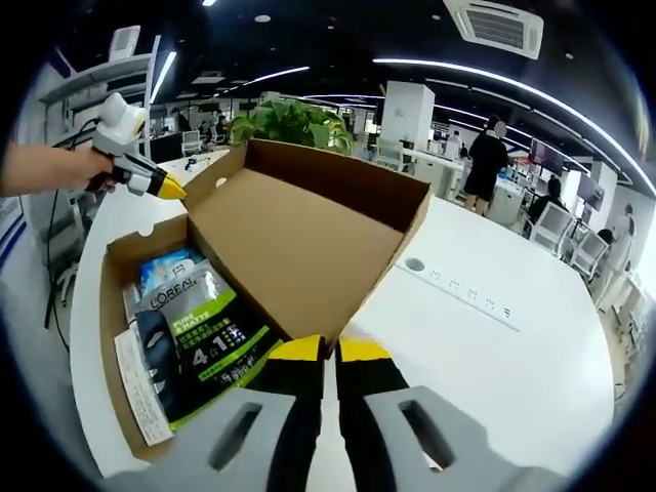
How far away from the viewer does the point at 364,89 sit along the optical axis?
16.036 ft

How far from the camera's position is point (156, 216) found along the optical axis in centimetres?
45.4

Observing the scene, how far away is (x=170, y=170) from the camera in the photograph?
3.028 feet

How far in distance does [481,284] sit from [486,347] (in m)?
0.17

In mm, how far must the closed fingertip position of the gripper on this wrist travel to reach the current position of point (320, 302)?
43

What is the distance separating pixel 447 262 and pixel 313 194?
1.078ft

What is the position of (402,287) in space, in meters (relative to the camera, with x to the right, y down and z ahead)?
(0.120, 0.073, 0.333)

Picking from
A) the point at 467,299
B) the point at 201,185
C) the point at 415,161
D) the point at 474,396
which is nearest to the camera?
the point at 474,396

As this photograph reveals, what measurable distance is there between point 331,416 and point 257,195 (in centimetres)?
27.3

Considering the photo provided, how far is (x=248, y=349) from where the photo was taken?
14.2cm

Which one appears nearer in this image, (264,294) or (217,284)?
(264,294)

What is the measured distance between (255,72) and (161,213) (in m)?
6.03

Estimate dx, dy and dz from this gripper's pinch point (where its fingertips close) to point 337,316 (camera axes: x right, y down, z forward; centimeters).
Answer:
(-0.4, 0.0, 2.9)

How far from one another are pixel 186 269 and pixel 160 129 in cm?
674.5

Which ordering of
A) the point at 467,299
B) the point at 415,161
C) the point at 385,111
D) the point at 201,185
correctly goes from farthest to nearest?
the point at 385,111
the point at 415,161
the point at 467,299
the point at 201,185

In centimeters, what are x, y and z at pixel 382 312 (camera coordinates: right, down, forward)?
(7.5, 9.7, 28.4)

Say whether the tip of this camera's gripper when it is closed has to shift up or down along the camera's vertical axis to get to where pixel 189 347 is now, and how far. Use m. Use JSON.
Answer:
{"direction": "down", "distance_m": 0.033}

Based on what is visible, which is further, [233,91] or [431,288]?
[233,91]

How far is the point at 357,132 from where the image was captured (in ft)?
17.81

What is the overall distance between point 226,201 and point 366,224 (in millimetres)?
202

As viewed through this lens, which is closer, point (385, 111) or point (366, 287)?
point (366, 287)

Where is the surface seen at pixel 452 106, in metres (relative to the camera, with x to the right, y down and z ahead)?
(3.496, -3.855, 4.460)

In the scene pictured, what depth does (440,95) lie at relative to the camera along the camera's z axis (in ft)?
13.99

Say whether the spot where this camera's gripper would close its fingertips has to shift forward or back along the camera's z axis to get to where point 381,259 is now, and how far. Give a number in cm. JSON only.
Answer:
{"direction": "forward", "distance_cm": 5.0}

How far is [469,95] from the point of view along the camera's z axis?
3.54 metres

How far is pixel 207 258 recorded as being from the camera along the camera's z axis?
23.0cm

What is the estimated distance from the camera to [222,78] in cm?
423.3
